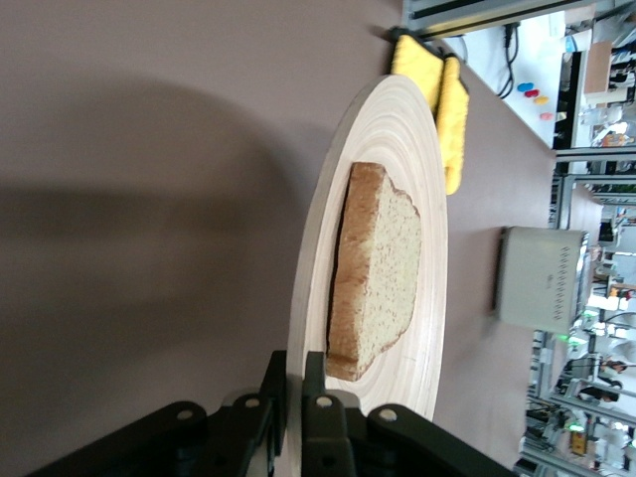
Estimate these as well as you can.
From the camera, how far is the plate? [centimetres] Tell me briefly. Answer: The depth of the plate is 25.7cm.
At what distance from the camera does the toast appear? [centimetres] Tell me briefly. Answer: The depth of the toast is 22.1cm.
I'd like the distance from the camera to the spot at (x=236, y=19). [centimetres] Tell me briefly. Answer: The estimated depth of the spot at (x=236, y=19) from the camera is 29.8cm.
